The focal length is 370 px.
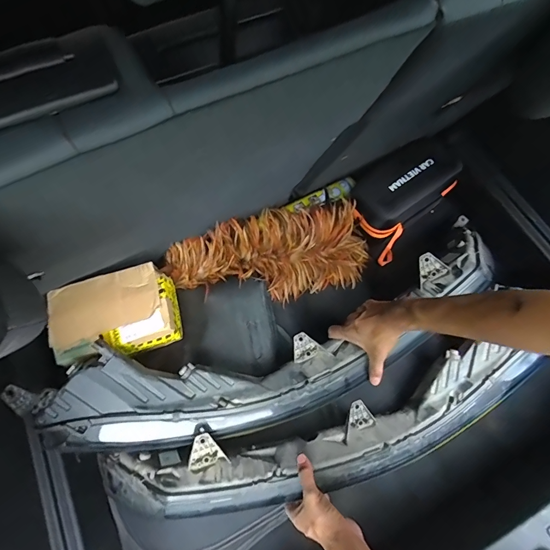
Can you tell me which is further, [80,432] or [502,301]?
[80,432]

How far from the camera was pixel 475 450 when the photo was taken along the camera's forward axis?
0.688 meters

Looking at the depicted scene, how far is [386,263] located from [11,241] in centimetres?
67.8

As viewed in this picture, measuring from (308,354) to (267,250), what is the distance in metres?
0.231

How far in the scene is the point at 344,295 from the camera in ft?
2.612

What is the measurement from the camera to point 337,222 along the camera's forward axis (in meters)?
0.745

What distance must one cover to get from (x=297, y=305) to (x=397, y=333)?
0.818 feet

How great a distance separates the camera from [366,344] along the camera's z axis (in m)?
0.628

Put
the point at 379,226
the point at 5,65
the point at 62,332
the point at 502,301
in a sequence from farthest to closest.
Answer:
the point at 379,226, the point at 62,332, the point at 502,301, the point at 5,65

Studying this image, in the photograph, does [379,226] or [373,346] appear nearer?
[373,346]

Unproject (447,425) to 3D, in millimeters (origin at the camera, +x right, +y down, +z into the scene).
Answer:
(303, 264, 647)

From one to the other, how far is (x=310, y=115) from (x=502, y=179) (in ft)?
1.597

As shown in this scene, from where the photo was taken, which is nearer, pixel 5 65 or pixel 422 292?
pixel 5 65

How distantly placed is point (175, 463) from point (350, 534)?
277 mm

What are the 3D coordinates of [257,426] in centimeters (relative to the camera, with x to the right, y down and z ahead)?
(-3.0, 25.7, 62.3)

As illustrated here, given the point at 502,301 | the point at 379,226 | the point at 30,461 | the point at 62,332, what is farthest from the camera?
the point at 379,226

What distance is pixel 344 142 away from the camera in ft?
1.815

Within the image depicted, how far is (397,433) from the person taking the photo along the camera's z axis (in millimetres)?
642

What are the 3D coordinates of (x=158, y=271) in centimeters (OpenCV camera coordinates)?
(-22.0, -0.6, 69.3)

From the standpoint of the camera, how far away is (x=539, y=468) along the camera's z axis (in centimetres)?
63.6

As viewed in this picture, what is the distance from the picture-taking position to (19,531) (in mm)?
482

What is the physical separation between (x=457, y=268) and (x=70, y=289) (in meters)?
0.695

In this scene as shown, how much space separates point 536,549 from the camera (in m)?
0.502
